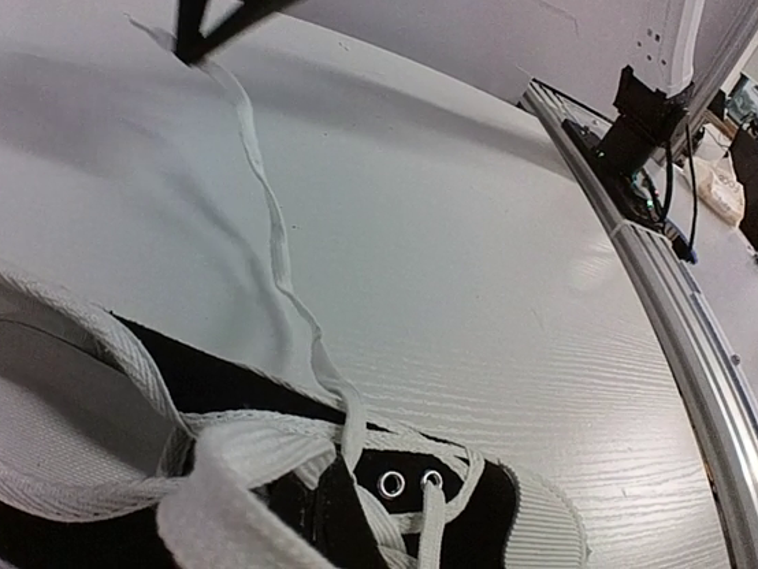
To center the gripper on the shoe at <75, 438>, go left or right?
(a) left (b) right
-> a
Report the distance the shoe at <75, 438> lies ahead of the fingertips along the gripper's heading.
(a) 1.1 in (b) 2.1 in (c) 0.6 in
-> c
